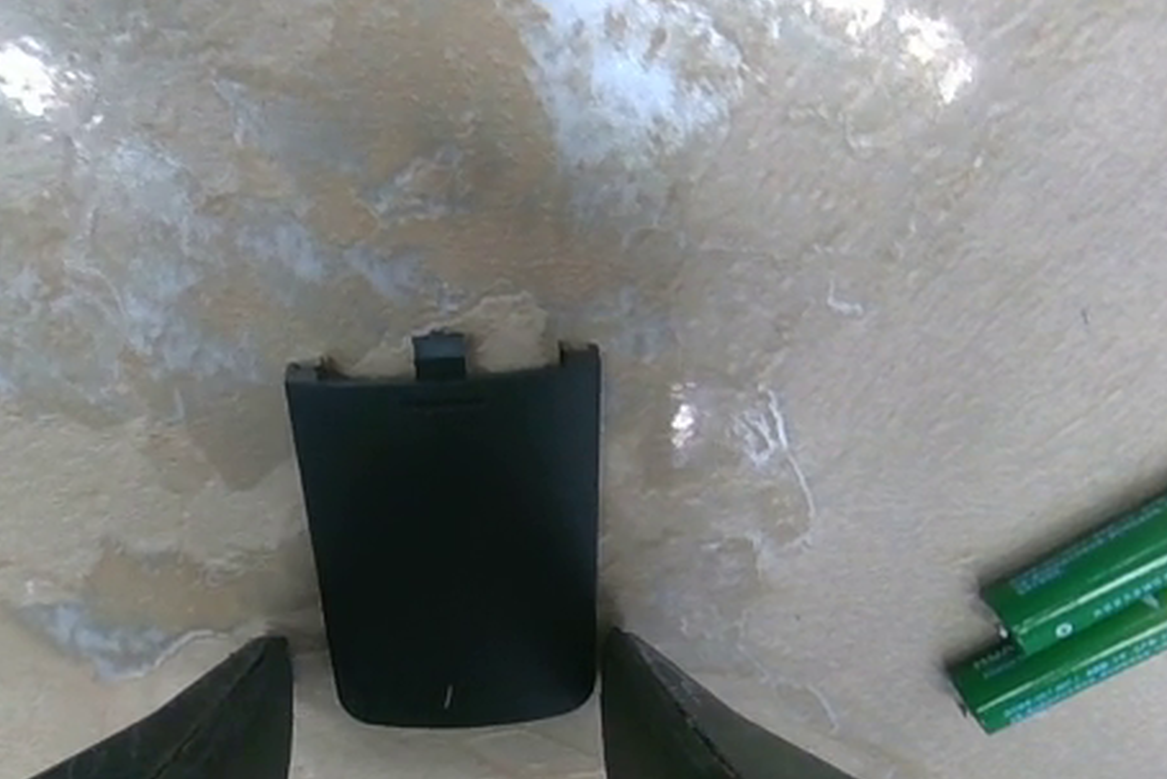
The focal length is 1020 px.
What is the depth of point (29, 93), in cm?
10.8
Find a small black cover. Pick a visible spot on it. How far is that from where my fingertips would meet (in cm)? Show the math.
Where the fingertips would meet: at (440, 654), depth ≈ 14.9 cm
Small black cover: at (448, 479), depth ≈ 12.8 cm
Forward = object depth − fingertip depth = 12.8 − 14.9 = -2.1 cm
Right of the fingertips ≈ 0.1 cm
Down from the fingertips ≈ -2.5 cm
Straight-line distance = √(forward² + right² + down²) = √((-2.1)² + 0.1² + (-2.5)²) = 3.3 cm
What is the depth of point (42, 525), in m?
0.138
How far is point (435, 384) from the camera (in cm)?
12.0
